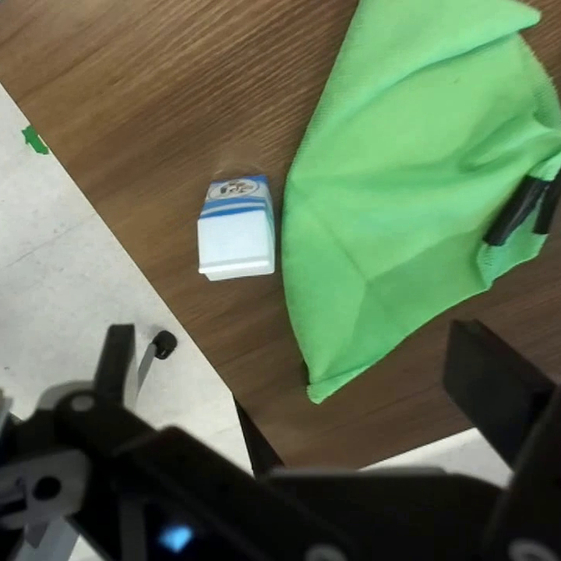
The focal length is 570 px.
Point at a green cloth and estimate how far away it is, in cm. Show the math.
Location: (423, 164)
Edge pixels: (297, 152), (539, 252)
Size in pixels = sqrt((539 - 297)^2 + (252 - 152)^2) = 262 px
Physical size ≈ 16.2 cm
Depth = focal length * physical size / size in pixels = 570 * 16.2 / 262 = 35.2 cm
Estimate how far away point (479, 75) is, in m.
0.330
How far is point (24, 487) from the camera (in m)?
0.110
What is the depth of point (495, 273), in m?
0.371
